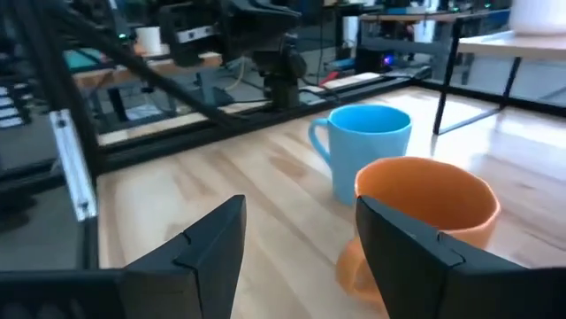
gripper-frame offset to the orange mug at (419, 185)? 9.7 cm right / 4.1 cm down / 10.5 cm forward.
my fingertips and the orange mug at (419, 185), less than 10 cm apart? No.
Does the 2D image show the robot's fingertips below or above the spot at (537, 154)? Below.
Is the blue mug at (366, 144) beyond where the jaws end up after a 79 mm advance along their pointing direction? Yes.
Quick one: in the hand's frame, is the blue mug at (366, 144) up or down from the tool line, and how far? 2.8 cm down.
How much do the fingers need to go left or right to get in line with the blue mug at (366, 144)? 7.0 cm right.
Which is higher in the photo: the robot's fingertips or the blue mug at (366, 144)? The blue mug at (366, 144).
